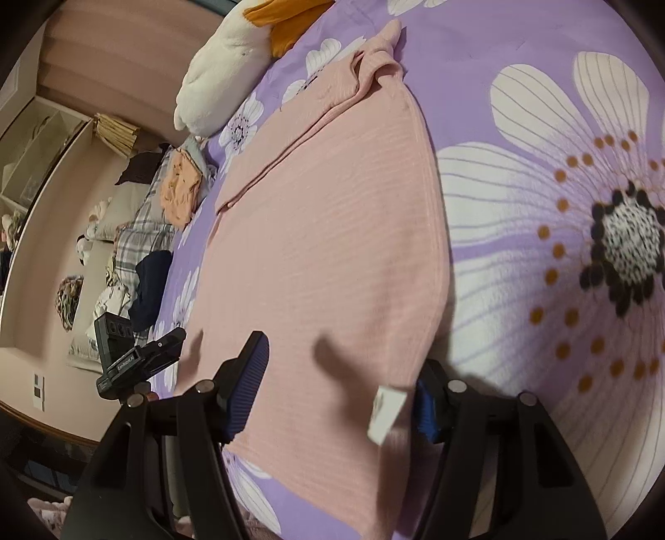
Distance from camera: which is greater, the point at column 489, row 120 or the point at column 146, row 141? The point at column 146, row 141 is the farther one.
Guess how far the point at column 301, row 283 is from the lens. It's 0.169 m away.
Give me the depth of the point at column 374, row 227. I'd say 0.134 m.
The point at column 203, row 215 is how far from the camera? That's 0.593 m.
How far off is the point at column 522, row 206 from the point at column 301, row 283? That's roughly 0.136 m.
Checking: how far is the point at column 522, row 206 from my camera right now? Depth: 0.083 m.
The point at column 157, row 105 — depth? About 1.114 m.
What distance is there between the point at column 374, row 227 and the point at column 146, row 141? Best guess: 2.071 m.
